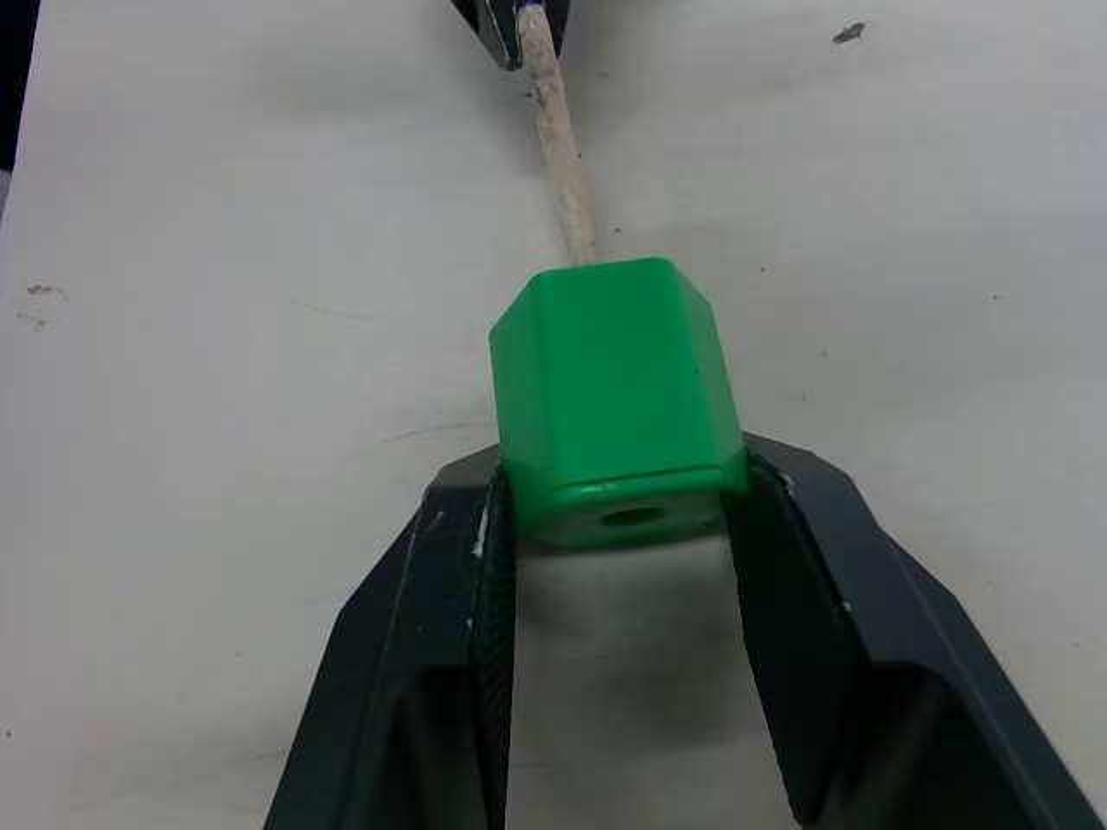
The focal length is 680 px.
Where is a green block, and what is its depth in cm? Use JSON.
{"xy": [620, 433], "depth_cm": 7.6}
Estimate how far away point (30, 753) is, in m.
0.091
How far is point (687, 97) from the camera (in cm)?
12.9
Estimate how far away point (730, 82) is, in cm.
13.0
